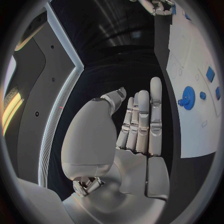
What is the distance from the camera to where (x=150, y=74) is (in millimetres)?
738

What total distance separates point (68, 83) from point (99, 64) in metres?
0.891

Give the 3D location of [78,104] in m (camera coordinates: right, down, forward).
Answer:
(-0.626, -0.122, 1.070)

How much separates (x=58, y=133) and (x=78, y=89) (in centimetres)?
92.4

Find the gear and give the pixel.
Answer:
(188, 98)

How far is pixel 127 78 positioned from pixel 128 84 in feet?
0.335

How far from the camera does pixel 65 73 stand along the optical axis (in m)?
1.309

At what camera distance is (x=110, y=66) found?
1116 millimetres

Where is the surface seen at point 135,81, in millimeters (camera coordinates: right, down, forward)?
(308, -348, 800)

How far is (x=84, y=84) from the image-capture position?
3.991 ft

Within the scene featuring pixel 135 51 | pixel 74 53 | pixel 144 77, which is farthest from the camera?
pixel 74 53

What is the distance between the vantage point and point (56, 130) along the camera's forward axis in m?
1.117

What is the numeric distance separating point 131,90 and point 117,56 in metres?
0.844

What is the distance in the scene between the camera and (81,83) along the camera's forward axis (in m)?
1.326

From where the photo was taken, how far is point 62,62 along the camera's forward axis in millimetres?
1217

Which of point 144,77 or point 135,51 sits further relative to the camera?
point 135,51

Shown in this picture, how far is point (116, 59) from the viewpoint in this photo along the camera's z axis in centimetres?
112.9

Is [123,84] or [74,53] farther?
[74,53]
